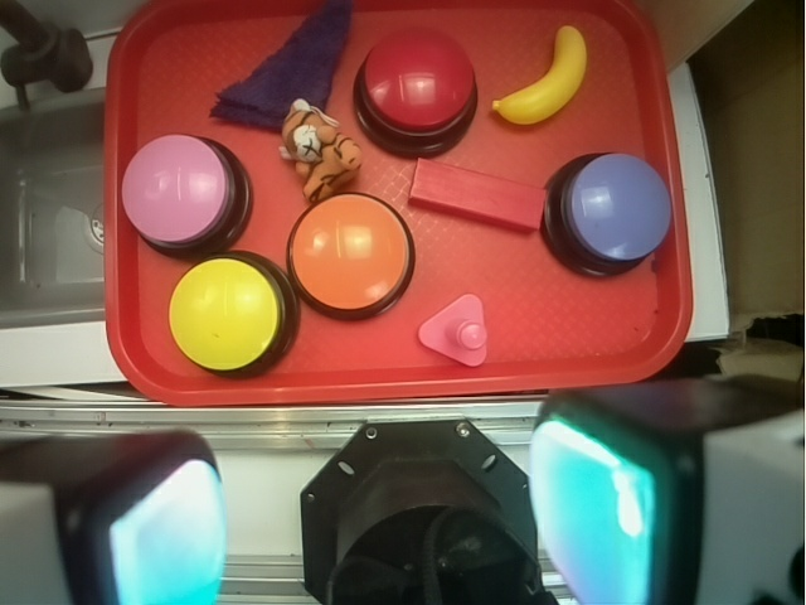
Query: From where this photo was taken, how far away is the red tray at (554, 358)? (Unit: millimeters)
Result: 297
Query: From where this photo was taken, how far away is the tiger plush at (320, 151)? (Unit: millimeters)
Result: 272
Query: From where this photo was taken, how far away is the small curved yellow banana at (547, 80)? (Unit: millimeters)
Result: 284
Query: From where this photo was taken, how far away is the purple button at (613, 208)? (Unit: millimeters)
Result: 265
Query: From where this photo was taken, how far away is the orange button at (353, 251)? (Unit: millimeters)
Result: 265
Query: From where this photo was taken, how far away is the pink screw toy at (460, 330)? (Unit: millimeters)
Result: 279
